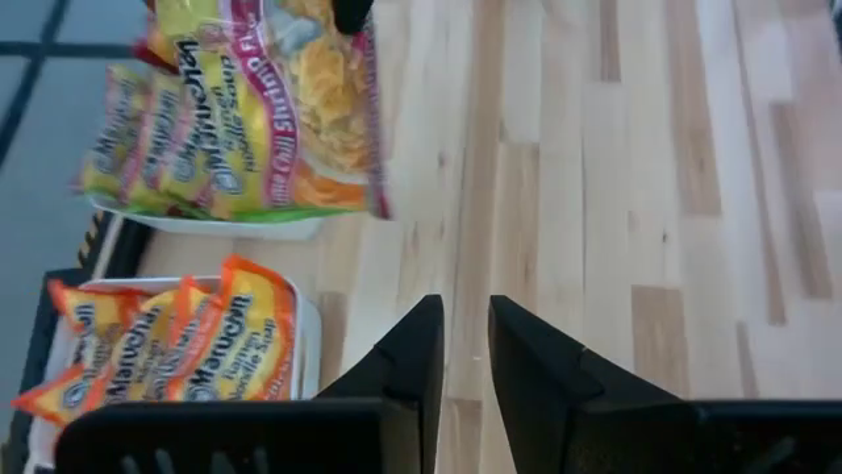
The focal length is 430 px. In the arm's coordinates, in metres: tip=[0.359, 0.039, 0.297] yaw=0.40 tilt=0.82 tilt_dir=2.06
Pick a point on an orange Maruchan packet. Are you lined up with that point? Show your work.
Orange Maruchan packet: pixel (238, 361)
Where the gripper would land if lowered straight down: (471, 414)
Error right in the picture ≈ -0.158 m
Error up in the picture ≈ 0.027 m
Picture right, in the arm's axes = (cos(yaw), sin(yaw)) = (cos(0.40), sin(0.40)) = (0.921, 0.389)
Picture up, in the arm's axes = (-sin(yaw), cos(yaw)) = (-0.389, 0.921)
Move = error right * picture right + error up * picture up = -0.158 * (0.921, 0.389) + 0.027 * (-0.389, 0.921) = (-0.156, -0.037) m
Goal = tip + move = (0.359, 0.039) + (-0.156, -0.037) = (0.203, 0.002) m
Length of the move = sqrt((-0.156)^2 + (-0.037)^2) = 0.160 m
Lined up (within 0.02 m)? 0.160 >= 0.02, so no
